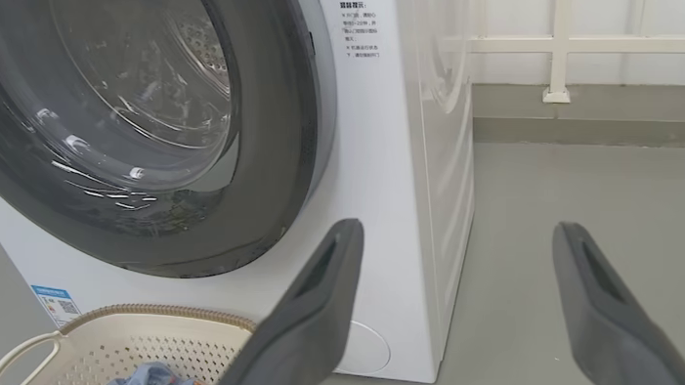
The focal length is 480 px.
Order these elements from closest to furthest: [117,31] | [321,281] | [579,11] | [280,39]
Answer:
[321,281], [280,39], [117,31], [579,11]

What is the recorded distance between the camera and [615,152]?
1.059 metres

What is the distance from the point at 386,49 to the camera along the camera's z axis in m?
0.398

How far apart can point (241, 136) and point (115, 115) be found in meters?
0.238

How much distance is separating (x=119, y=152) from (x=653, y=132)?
3.526ft

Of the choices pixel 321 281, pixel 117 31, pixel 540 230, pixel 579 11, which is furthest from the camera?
pixel 579 11

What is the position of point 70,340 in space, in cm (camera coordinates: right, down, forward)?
(-32.6, 17.9, 68.0)

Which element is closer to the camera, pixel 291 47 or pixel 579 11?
pixel 291 47

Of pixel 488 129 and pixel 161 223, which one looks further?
pixel 488 129

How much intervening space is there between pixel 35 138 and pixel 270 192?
0.972ft

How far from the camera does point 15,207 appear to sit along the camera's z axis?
0.630 metres

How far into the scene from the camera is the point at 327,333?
8.8cm

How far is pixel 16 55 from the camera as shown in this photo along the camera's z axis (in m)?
0.569

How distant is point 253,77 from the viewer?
42.0 centimetres

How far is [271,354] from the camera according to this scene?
0.078m

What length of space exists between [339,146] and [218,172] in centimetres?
12.9

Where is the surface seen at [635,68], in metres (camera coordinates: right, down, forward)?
(0.787, -0.333, 1.183)

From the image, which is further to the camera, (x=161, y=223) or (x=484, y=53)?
(x=484, y=53)

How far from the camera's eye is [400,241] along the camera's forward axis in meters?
0.506

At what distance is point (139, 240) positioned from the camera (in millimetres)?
588

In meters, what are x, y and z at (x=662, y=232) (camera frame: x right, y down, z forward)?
(0.574, 0.076, 0.802)

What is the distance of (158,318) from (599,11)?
3.737 ft

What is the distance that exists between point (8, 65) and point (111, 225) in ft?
0.646
